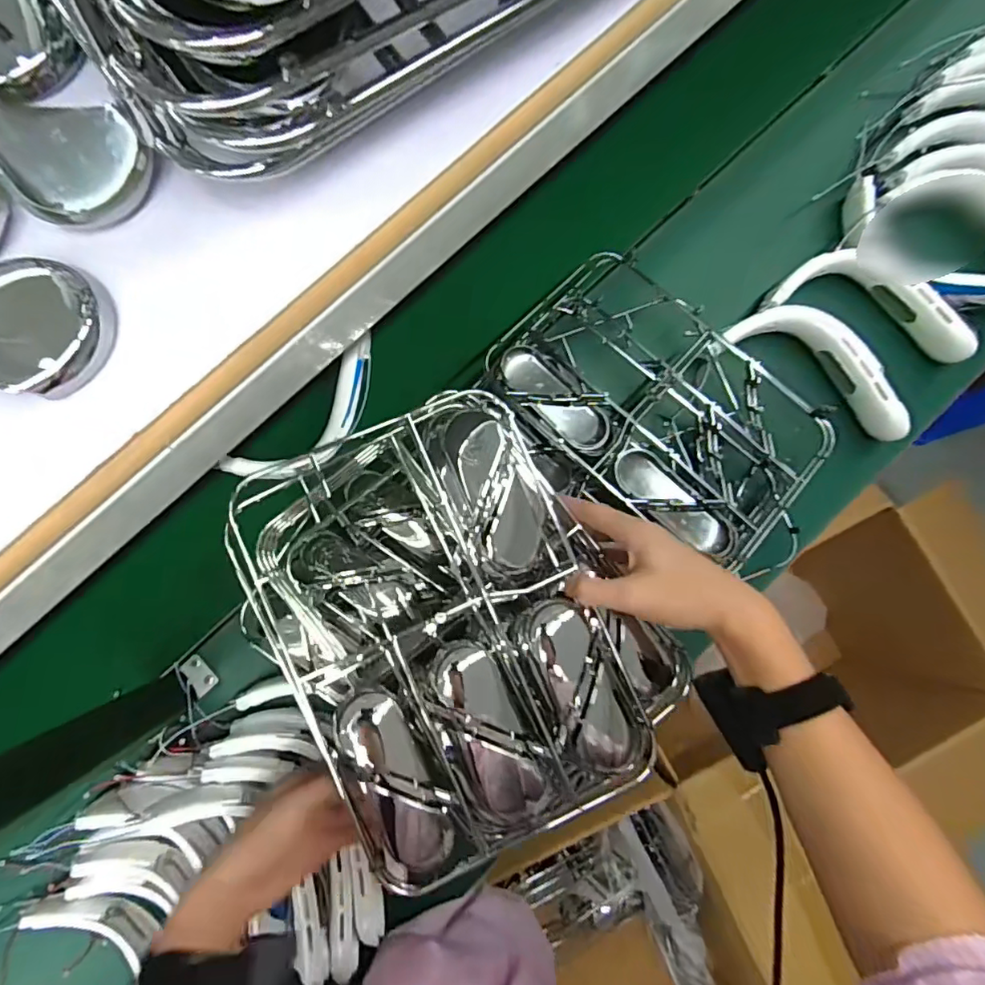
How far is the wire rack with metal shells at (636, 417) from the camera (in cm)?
60.8
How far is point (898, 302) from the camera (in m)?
0.626
